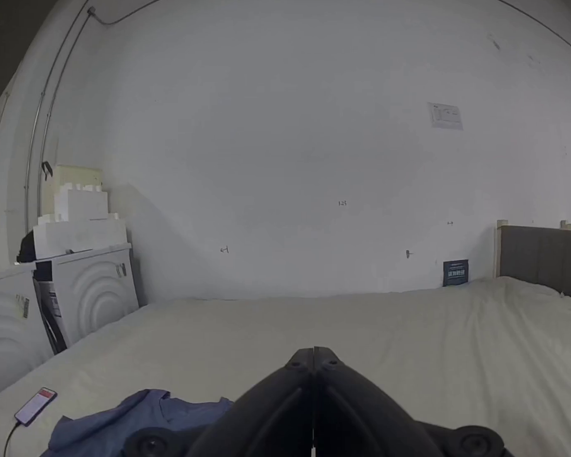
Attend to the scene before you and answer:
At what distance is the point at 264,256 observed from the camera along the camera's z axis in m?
1.232

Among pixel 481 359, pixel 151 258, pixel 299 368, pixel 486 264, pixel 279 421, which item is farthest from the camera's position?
pixel 151 258

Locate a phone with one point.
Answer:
[35, 405]

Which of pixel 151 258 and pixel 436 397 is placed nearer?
pixel 436 397

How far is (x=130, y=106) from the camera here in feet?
4.449

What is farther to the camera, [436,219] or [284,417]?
[436,219]

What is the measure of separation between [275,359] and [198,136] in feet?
4.065

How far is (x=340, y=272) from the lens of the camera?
117.4 cm

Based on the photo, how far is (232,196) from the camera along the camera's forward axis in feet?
4.109

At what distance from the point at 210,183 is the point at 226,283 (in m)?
0.562

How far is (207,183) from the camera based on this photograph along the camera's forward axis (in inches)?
50.07

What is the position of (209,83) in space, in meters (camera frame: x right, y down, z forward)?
(-0.484, -0.902, 1.261)

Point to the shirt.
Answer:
(103, 438)

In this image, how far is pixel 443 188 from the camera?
1.085 m

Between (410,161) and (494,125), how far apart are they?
2.407 ft

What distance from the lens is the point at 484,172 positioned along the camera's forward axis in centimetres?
103.6

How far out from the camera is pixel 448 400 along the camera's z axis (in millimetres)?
300

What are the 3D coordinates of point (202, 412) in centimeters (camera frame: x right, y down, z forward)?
(-18.5, 36.9, 36.8)

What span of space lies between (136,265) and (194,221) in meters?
0.546
